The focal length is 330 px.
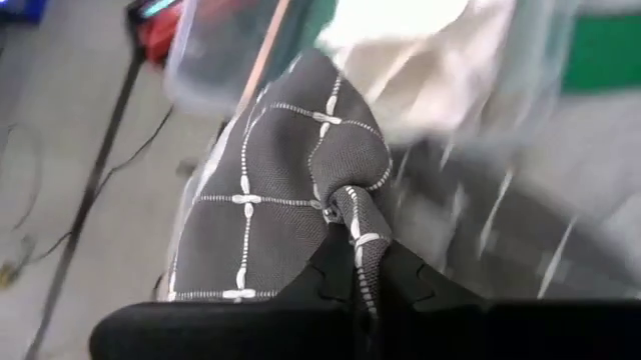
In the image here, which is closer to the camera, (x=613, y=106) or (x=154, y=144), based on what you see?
(x=613, y=106)

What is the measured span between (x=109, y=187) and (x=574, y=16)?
5.891 feet

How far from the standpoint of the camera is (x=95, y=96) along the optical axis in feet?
5.429

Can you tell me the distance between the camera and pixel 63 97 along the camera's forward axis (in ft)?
5.659

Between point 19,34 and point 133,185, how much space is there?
4.314 ft

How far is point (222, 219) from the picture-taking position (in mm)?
117

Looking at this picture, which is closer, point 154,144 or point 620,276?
point 620,276

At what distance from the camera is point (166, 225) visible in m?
1.431

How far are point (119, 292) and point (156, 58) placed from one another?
1.055 meters

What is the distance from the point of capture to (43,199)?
1679mm

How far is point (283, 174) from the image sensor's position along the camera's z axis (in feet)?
0.385

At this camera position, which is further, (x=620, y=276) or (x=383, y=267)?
(x=620, y=276)

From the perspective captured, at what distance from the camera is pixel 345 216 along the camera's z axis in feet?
0.317

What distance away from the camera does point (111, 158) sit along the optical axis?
1571 mm

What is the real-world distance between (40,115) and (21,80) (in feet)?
0.959

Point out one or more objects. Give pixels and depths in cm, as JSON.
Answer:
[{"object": "dark grey checked towel", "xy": [286, 190], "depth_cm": 11.6}]

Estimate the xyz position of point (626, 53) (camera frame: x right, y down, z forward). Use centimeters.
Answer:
(26.6, -11.4, 28.3)

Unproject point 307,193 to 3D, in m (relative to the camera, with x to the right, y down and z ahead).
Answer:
(-0.006, 0.004, 0.115)
